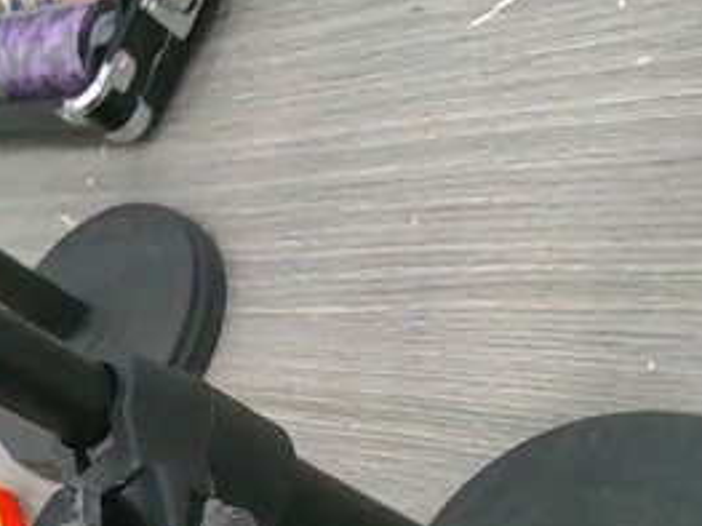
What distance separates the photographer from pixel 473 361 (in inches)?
12.78

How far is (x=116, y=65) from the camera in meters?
0.447

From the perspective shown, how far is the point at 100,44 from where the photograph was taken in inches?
17.89

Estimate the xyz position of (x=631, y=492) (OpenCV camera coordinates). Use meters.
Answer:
(0.060, 0.051, 0.260)

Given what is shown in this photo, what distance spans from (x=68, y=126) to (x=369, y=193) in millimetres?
164

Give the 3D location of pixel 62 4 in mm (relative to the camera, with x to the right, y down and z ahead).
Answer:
(-125, -111, 499)

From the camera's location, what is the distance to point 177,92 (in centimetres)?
47.7

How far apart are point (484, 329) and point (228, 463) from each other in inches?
7.15

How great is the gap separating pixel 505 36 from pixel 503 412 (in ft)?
0.431

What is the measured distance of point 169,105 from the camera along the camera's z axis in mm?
476

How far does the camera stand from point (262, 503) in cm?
16.0

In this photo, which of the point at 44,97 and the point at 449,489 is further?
the point at 44,97

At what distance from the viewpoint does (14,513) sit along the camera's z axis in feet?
1.308

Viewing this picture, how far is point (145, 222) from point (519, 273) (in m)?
0.150

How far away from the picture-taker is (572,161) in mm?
340

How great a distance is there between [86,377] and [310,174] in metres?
0.258

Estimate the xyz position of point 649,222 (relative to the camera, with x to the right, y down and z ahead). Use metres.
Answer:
(0.075, -0.009, 0.315)

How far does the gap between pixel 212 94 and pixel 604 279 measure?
0.665 ft

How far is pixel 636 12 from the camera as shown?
0.355 meters
